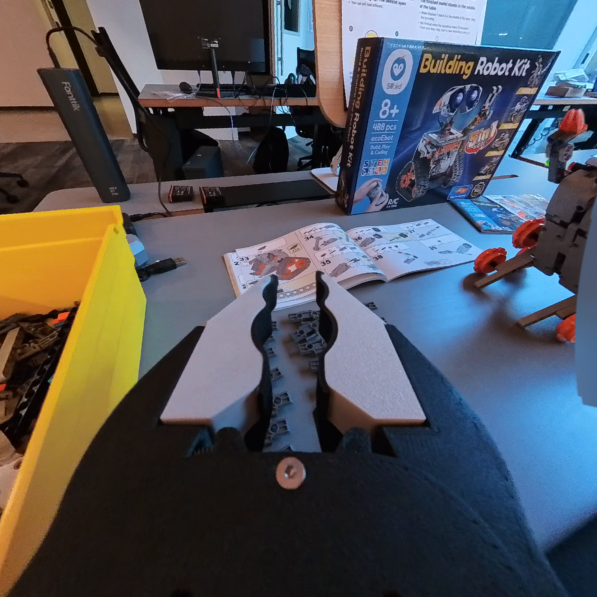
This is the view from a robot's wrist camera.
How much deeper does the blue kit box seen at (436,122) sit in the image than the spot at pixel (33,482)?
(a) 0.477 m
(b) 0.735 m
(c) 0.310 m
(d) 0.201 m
c
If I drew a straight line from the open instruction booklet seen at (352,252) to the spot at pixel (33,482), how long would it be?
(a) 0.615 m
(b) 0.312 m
b
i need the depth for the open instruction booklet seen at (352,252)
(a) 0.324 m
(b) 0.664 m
a
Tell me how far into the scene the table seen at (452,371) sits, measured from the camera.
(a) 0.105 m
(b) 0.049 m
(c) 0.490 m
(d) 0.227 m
d
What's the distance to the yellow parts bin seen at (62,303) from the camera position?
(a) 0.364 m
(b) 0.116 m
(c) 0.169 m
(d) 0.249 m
d
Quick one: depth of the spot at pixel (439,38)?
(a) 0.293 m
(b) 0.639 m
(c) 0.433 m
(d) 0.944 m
c
